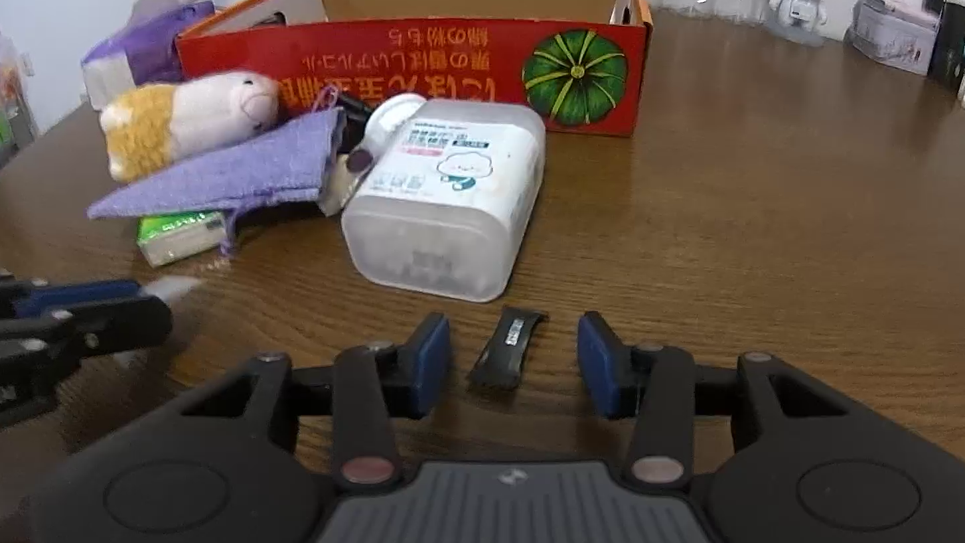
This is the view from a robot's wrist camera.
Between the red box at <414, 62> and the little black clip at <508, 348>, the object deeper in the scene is the red box.
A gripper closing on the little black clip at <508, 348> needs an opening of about 1.4 centimeters.
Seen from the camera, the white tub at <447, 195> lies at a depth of 17.1 centimeters.
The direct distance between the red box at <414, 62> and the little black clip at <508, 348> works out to 18.2 centimeters.
